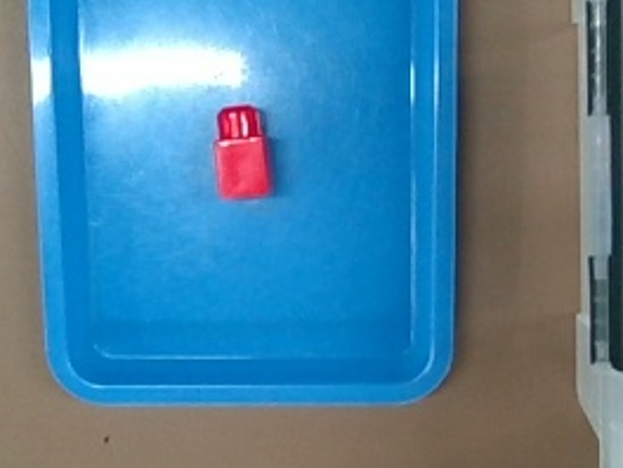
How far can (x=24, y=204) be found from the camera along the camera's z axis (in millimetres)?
613

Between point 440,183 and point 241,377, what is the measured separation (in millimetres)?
182

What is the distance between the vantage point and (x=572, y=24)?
58.8 centimetres

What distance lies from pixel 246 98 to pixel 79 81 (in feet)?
0.35

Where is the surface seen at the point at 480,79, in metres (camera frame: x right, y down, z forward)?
(0.110, -0.100, 0.594)

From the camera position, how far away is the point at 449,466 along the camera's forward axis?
0.62 metres

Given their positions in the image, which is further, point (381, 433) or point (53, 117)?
point (381, 433)

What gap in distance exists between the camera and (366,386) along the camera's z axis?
59.4 centimetres

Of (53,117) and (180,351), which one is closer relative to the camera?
(53,117)

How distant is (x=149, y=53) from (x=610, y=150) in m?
0.31

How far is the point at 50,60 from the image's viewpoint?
1.893 feet

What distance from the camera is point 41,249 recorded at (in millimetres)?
592

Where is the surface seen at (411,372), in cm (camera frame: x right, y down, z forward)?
(6.6, 9.0, 59.2)

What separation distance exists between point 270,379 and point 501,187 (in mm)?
198

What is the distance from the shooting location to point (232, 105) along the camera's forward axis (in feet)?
1.97

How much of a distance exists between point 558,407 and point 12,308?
0.38 metres

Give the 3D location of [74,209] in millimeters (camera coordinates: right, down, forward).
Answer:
(-153, -16, 600)

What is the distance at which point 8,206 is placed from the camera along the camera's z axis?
2.012ft

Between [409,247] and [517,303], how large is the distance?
83 millimetres

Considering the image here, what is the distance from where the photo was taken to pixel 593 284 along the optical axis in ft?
1.45
